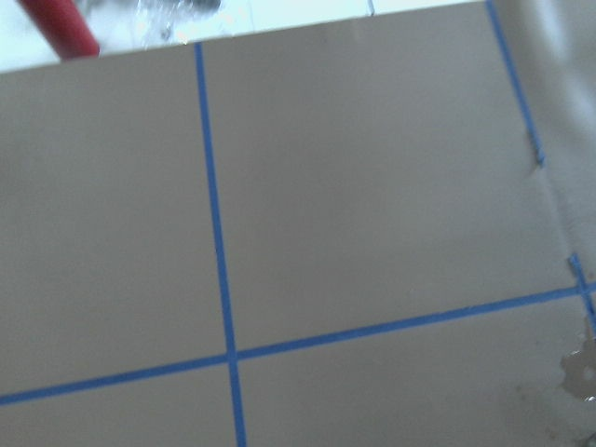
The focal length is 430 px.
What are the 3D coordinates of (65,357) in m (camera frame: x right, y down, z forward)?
(-0.251, 0.141, 0.465)

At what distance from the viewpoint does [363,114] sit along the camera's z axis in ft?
1.810

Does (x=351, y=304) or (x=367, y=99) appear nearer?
(x=351, y=304)

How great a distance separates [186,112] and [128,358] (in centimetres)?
30.2

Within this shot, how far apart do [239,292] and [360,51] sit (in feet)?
1.160

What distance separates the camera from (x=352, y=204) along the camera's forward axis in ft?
1.698

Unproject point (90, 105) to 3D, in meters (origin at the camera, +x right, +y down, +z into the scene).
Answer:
(-0.265, -0.153, 0.551)

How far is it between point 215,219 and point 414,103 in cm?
29.2

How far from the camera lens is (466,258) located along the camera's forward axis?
499 millimetres

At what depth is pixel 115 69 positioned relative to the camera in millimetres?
566

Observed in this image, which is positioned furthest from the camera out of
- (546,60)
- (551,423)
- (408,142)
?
(546,60)

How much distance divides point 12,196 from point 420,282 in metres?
0.491

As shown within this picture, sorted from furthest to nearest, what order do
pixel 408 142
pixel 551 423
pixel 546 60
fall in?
pixel 546 60 > pixel 408 142 > pixel 551 423

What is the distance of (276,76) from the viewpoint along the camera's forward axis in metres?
0.565

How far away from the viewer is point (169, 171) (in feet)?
1.730

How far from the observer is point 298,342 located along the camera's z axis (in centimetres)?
47.2

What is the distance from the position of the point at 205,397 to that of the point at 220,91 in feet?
1.207

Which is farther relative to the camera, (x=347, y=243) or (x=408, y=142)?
(x=408, y=142)

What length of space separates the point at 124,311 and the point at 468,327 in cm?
38.1

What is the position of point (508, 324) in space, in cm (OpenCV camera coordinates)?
(23.2, 10.9, 47.8)

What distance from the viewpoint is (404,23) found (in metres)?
0.590

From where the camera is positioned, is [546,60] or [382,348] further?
[546,60]

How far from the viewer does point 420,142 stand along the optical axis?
0.542 meters
